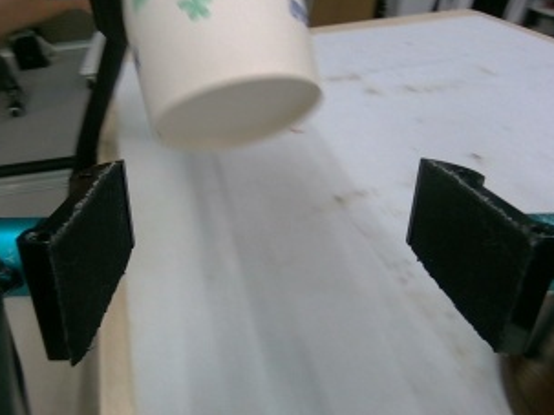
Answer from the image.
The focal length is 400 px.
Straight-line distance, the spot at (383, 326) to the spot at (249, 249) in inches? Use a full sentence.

From the spot at (383, 326) to the spot at (249, 249) it is 3.3 inches.

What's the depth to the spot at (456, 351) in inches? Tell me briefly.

The depth of the spot at (456, 351) is 7.4 inches.

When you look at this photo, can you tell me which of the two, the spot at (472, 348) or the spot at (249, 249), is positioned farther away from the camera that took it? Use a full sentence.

Out of the spot at (472, 348) and the spot at (249, 249), the one further from the camera is the spot at (249, 249).

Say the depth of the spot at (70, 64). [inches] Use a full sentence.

The z-distance from the camera to the spot at (70, 64) is 87.2 inches.

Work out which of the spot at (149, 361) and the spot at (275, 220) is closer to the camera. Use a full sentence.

Between the spot at (149, 361) and the spot at (275, 220), the one more in the foreground is the spot at (149, 361).

